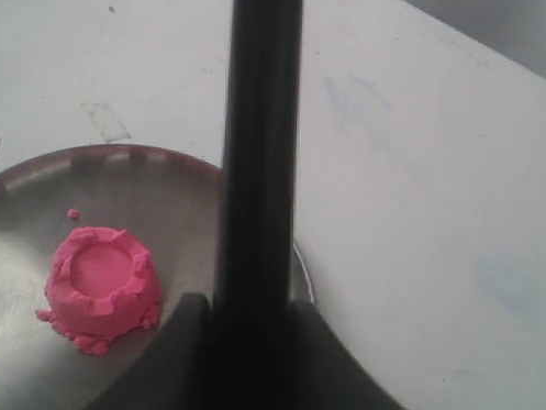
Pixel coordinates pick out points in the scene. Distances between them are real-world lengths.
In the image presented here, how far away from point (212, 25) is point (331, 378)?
517 mm

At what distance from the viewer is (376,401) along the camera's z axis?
0.08m

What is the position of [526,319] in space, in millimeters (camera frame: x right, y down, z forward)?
(177, 80, 393)

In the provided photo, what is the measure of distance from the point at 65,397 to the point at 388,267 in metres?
0.23

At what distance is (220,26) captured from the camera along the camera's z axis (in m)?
0.55

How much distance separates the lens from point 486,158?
0.47 m

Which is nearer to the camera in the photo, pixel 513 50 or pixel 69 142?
pixel 69 142

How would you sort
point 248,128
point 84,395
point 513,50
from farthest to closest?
point 513,50 → point 84,395 → point 248,128

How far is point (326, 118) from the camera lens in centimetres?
47.8

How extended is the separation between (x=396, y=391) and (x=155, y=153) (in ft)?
0.79

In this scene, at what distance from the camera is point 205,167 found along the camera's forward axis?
0.42m

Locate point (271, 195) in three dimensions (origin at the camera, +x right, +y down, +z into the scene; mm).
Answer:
(0, -2, 111)

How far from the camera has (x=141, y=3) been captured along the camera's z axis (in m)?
0.56

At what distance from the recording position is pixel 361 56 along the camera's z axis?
0.53 metres

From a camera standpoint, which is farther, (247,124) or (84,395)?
(84,395)

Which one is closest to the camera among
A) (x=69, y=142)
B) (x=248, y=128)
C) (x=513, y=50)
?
(x=248, y=128)

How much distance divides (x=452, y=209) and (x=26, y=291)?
0.32m

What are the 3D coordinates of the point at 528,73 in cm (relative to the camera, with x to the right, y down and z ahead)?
(25.4, -13.2, 55.4)

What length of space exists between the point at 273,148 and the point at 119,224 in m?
0.30

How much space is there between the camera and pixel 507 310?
0.39 m

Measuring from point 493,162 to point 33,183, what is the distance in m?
0.37

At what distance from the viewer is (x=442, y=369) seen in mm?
363
